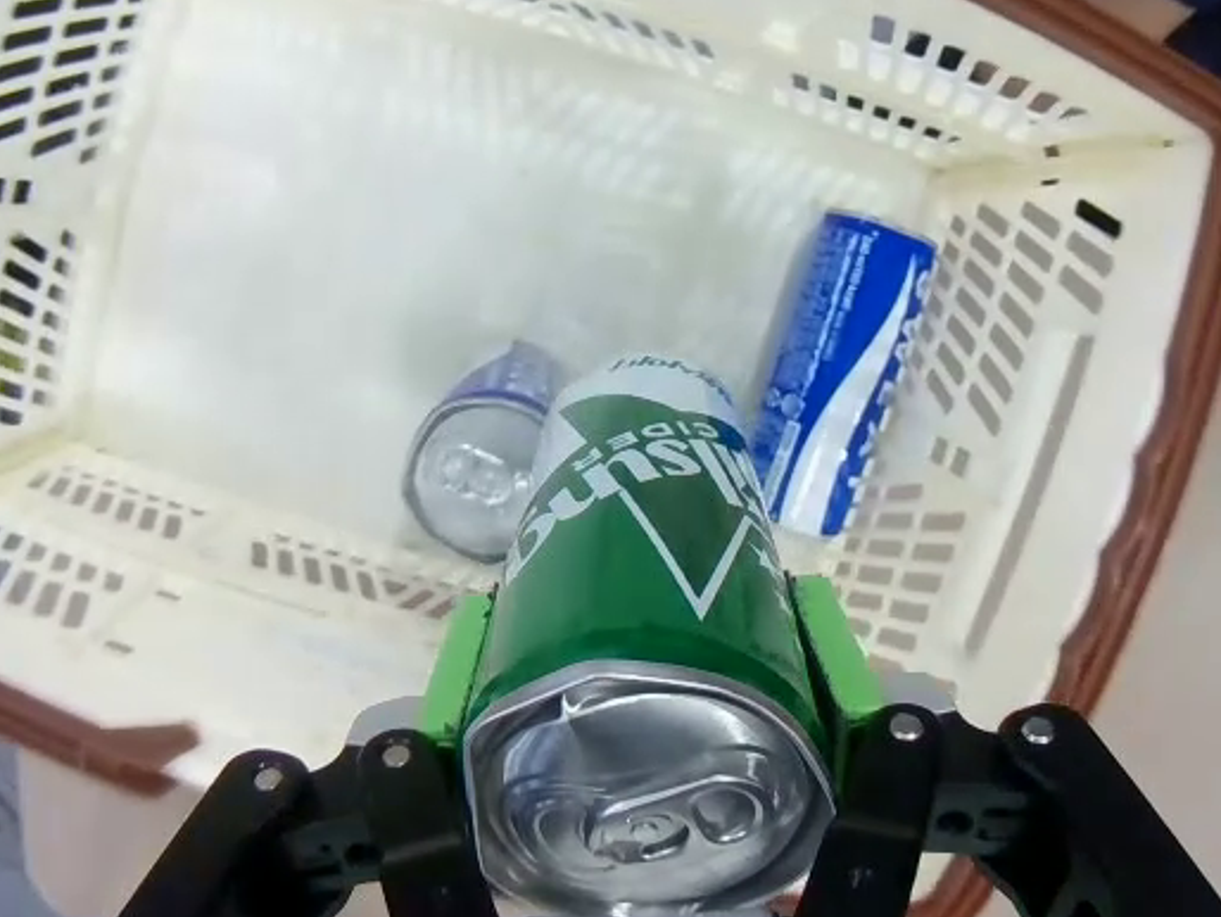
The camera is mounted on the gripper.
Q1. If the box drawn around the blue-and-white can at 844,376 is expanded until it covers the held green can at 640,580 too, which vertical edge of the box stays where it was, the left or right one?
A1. right

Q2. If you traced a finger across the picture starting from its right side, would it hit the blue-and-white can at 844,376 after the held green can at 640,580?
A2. no

